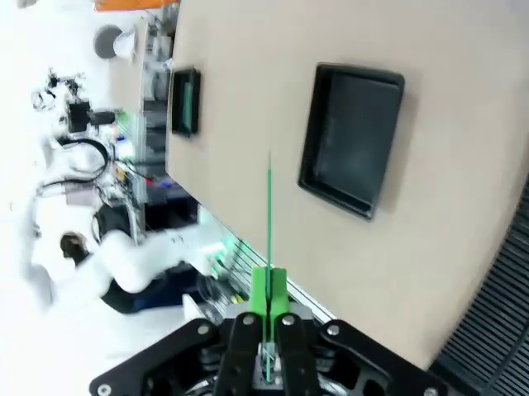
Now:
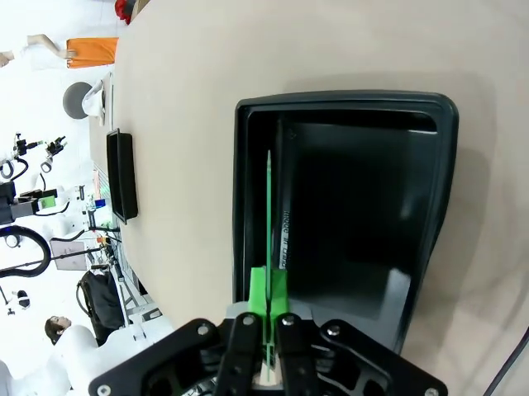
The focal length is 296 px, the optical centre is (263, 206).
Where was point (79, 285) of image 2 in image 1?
[95, 217]
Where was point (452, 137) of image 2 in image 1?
[405, 85]
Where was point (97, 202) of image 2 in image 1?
[117, 138]
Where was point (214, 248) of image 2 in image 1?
[280, 143]
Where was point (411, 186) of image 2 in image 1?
[392, 105]
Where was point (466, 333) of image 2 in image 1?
[415, 167]
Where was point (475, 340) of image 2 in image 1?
[420, 170]
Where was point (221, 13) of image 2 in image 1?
[301, 8]
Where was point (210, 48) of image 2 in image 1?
[292, 27]
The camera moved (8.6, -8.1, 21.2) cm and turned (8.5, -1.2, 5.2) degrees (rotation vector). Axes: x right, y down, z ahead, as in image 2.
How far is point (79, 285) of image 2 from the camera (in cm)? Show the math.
In image 1: (95, 217)
Lens distortion: too large to triangulate
Depth by eye: about 170.1 cm
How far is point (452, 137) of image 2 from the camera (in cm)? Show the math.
In image 1: (405, 85)
Lens distortion: too large to triangulate
Depth by eye: about 9.1 cm
